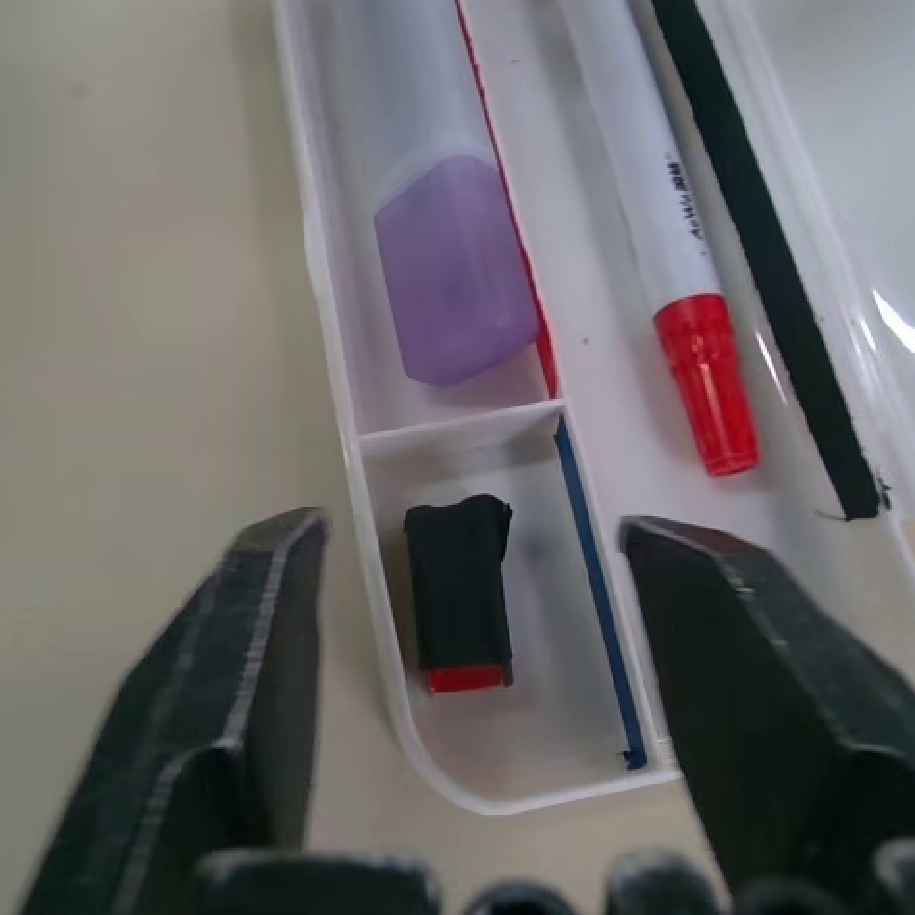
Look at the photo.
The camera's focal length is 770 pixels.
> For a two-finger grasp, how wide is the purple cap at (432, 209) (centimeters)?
2.4 cm
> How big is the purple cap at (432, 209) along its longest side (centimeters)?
3.9 cm
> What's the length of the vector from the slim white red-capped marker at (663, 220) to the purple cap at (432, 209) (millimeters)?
44 mm
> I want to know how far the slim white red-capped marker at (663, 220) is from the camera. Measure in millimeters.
144 mm
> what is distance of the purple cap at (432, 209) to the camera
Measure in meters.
0.137 m
